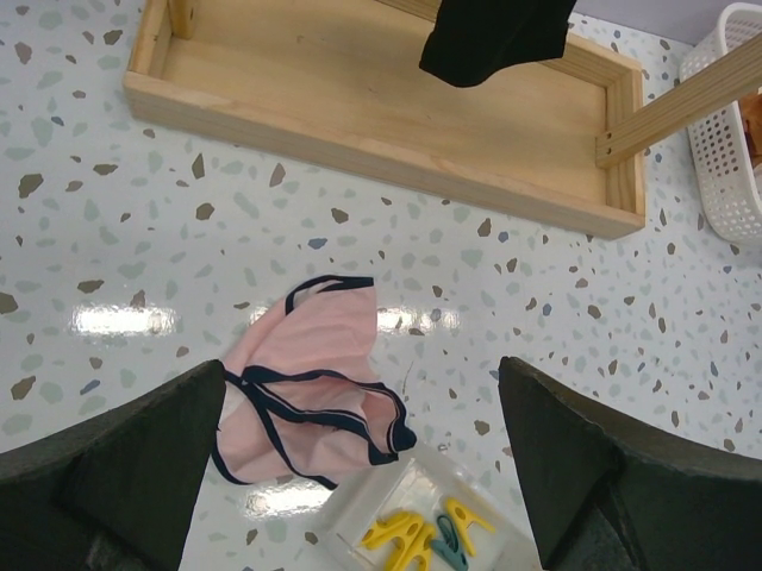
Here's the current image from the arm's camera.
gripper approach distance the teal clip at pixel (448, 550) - 2.5 centimeters.
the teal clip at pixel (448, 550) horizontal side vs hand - Right.
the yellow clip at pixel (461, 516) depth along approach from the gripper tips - 5.4 centimeters.
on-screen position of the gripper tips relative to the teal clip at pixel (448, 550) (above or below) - Above.
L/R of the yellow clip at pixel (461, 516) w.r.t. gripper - Right.
